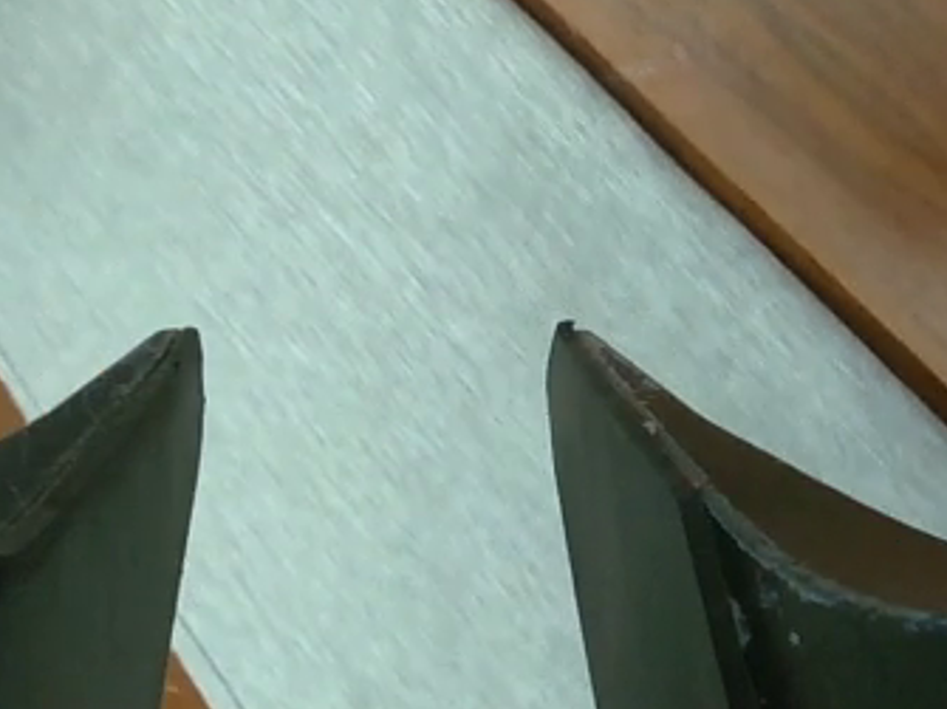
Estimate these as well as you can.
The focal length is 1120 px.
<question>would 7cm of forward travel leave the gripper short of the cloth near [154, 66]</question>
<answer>Yes.</answer>
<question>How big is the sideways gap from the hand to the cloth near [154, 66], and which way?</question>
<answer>Left by 64mm.</answer>
